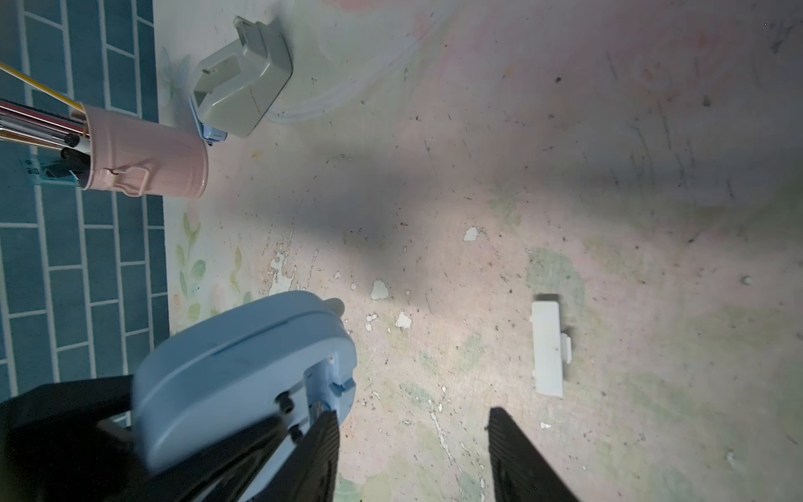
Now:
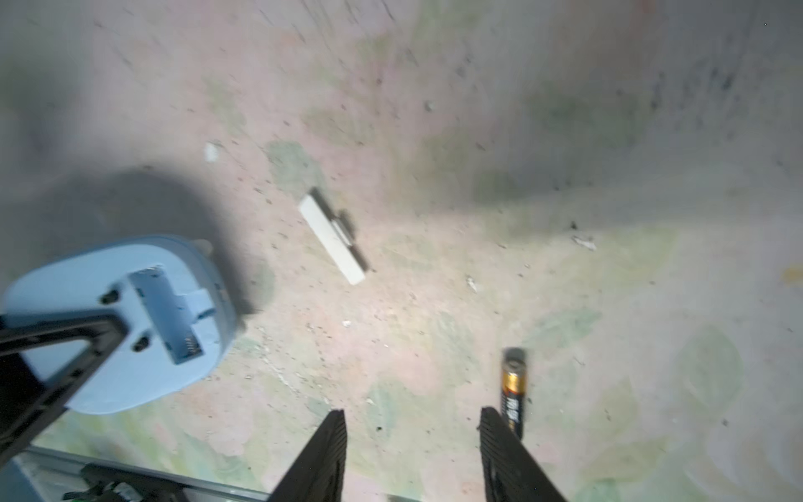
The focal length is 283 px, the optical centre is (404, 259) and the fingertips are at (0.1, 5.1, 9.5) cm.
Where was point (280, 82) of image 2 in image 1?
[574, 207]
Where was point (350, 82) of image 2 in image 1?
[655, 230]
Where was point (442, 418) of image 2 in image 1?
out of view
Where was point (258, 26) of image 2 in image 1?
[572, 161]
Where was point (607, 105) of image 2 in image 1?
out of view
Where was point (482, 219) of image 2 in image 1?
[774, 404]
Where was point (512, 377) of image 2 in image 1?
out of view
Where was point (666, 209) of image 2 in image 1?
out of view
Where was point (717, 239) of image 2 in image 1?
out of view
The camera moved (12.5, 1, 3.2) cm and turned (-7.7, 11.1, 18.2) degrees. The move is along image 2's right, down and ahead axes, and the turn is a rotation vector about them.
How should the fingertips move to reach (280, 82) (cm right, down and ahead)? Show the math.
In image 1: (574, 207)
Lens distortion: small
Corrected for the turn = (574, 207) rotated by (7.7, -11.1, -18.2) degrees = (484, 132)
Parallax in x = 484 - 280 = 204 px
Pixels from centre = 484 - 404 = 80 px
Depth = (focal length * move right - pixels from centre * move ahead) / parallax = (283 * 12.5 - 80 * 3.2) / 204 = (3537.5 - 256) / 204 = 3281.5 / 204 = 16.1 cm
Right of the camera ~ -7.1 cm
Down from the camera ~ -9.5 cm
Offset = (right, down, depth) - fingertips = (-7.1, -9.5, 16.1) - (0.1, 5.1, 9.5) = (-7.2, -14.6, 6.6) cm
Would closing now pinch that exact spot? no
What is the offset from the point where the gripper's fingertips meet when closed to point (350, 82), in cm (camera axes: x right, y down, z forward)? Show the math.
In image 1: (655, 230)
Lens distortion: small
Corrected for the turn = (655, 230) rotated by (7.7, -11.1, -18.2) degrees = (554, 135)
Parallax in x = 554 - 350 = 204 px
Pixels from centre = 554 - 404 = 150 px
Depth = (focal length * move right - pixels from centre * move ahead) / parallax = (283 * 12.5 - 150 * 3.2) / 204 = (3537.5 - 480) / 204 = 3057.5 / 204 = 15.0 cm
Right of the camera ~ -2.9 cm
Down from the camera ~ -8.8 cm
Offset = (right, down, depth) - fingertips = (-2.9, -8.8, 15.0) - (0.1, 5.1, 9.5) = (-3.0, -13.9, 5.5) cm
Would closing now pinch that exact spot? no
